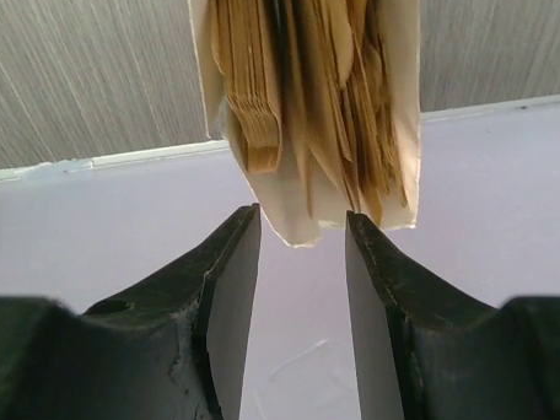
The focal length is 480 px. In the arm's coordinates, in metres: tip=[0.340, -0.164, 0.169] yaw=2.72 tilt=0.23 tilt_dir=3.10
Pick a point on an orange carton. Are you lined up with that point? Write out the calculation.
Orange carton: pixel (297, 215)
Going straight down, the gripper lands at: (286, 165)
Error right in the image ≈ 0.004 m
Error up in the image ≈ -0.030 m
Image right, in the arm's axes = (cos(yaw), sin(yaw)) = (cos(2.72), sin(2.72)) = (-0.912, 0.409)
Image up, in the arm's axes = (-sin(yaw), cos(yaw)) = (-0.409, -0.912)
Move = error right × image right + error up × image up = 0.004 × (-0.912, 0.409) + (-0.030) × (-0.409, -0.912) = (0.009, 0.029) m
New position = tip + move = (0.340, -0.164) + (0.009, 0.029) = (0.349, -0.135) m
Distance to move = √(0.009² + 0.029²) = 0.030 m
Lined up (within 0.02 m)? 0.030 ≥ 0.02, so no
